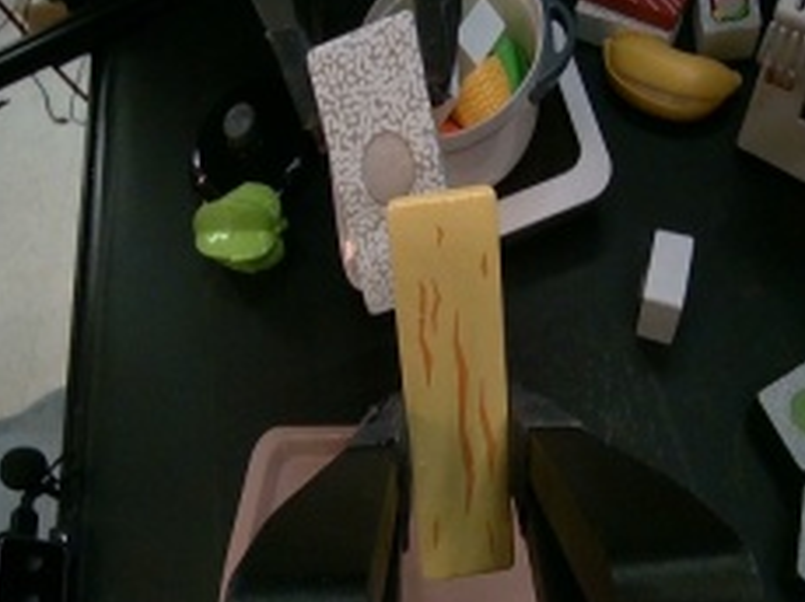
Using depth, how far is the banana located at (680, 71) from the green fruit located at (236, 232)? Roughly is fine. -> 0.28 metres
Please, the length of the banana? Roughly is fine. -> 0.07 metres
